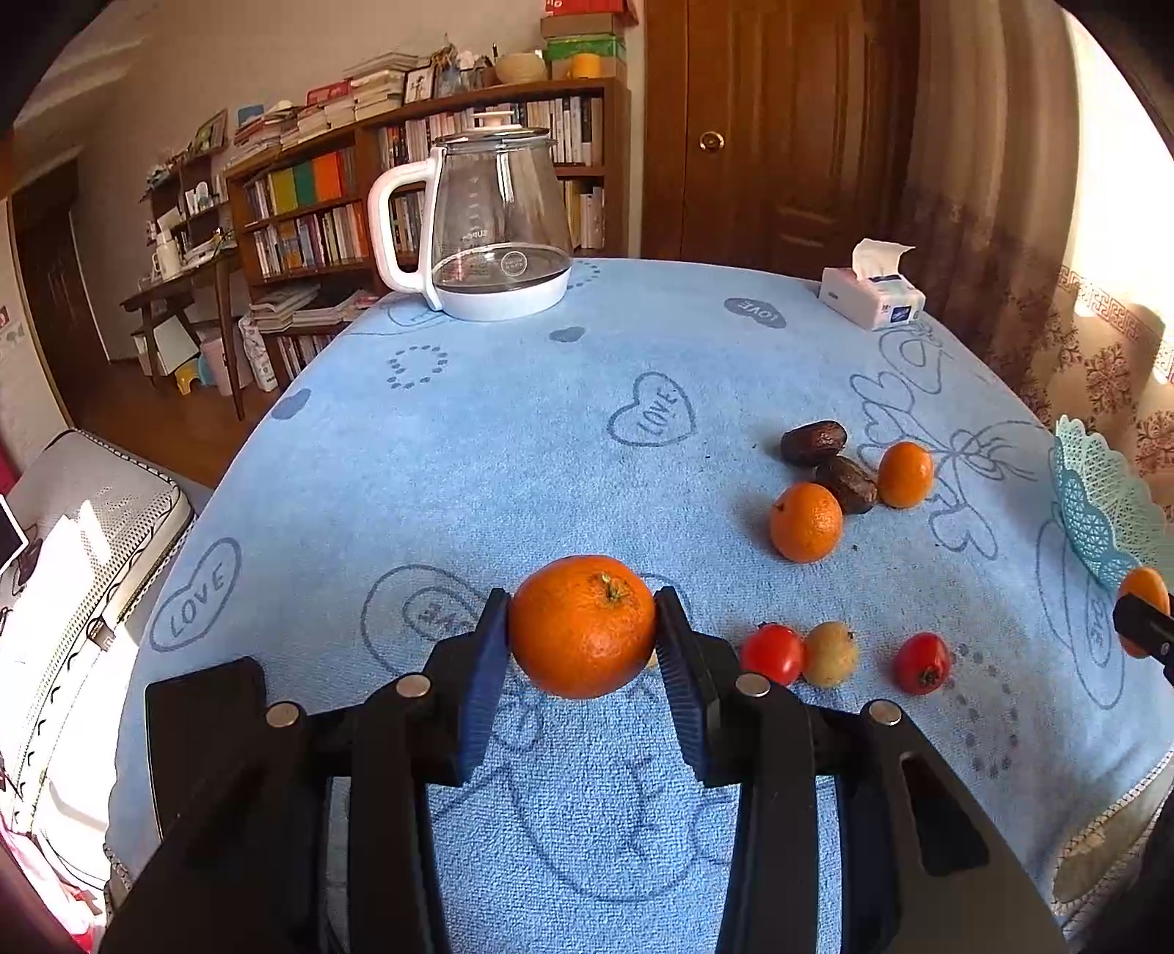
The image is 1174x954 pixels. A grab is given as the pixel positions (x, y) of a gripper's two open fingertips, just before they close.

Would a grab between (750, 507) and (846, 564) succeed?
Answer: Yes

